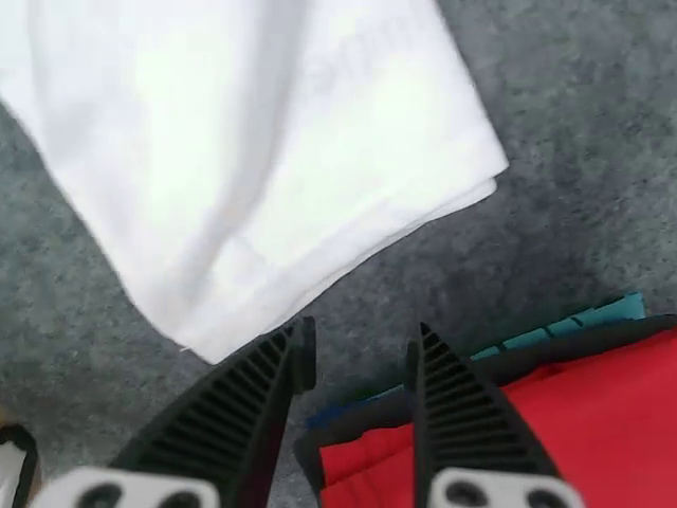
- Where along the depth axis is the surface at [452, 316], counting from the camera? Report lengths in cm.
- 23.0 cm.
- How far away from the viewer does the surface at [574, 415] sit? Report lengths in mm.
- 183 mm.
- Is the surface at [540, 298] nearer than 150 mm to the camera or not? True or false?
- False.
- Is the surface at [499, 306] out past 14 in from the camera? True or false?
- False.
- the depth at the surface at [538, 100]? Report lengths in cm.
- 20.0 cm.
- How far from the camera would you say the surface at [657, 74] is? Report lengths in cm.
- 20.3 cm.
